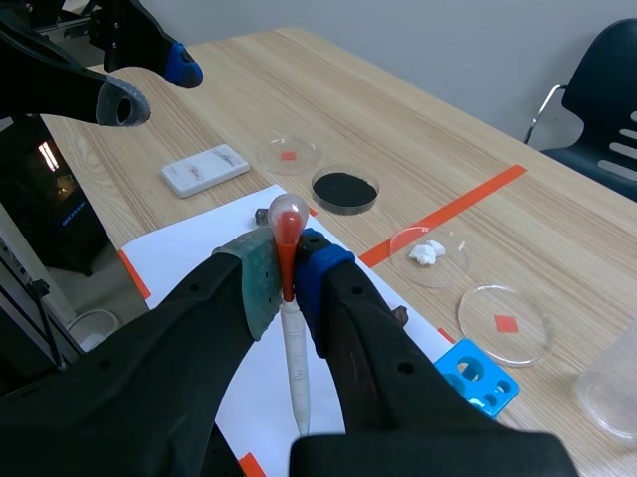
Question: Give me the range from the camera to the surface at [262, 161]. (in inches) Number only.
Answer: 22.0

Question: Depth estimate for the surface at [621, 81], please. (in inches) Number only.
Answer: 36.3

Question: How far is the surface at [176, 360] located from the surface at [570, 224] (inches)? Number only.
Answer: 21.7

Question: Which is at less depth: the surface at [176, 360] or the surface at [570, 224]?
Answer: surface at [176, 360]

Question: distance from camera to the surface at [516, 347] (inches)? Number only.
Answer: 14.6

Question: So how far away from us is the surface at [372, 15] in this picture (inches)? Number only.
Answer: 44.7

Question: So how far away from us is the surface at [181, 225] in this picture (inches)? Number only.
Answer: 18.0

